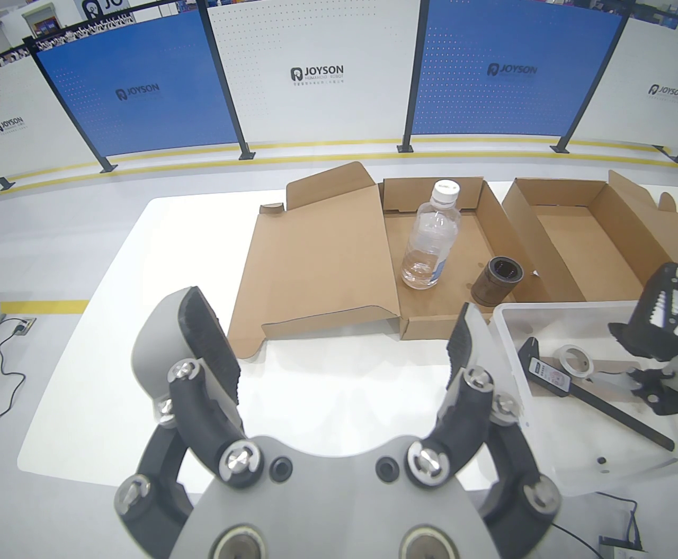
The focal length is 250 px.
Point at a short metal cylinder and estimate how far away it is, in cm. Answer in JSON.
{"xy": [502, 272], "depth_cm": 38.7}
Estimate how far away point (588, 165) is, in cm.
200.7
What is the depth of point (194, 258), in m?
0.51
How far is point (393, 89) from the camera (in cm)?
194.8
